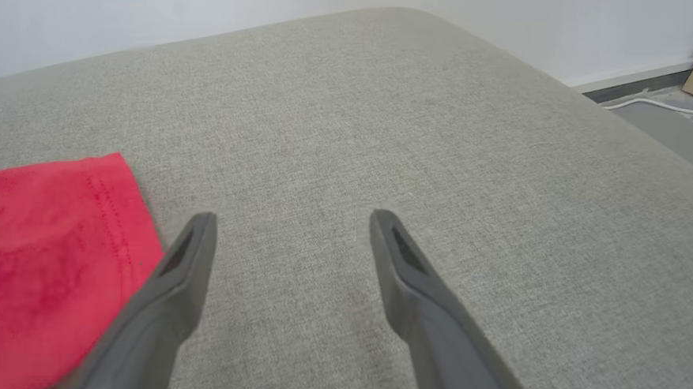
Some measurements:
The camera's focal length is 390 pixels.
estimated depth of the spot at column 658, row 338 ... 6 inches.
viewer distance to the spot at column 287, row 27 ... 14 inches.
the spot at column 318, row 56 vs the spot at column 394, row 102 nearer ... The spot at column 394, row 102.
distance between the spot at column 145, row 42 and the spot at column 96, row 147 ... 13 inches.
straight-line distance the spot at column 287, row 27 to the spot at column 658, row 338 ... 14 inches.
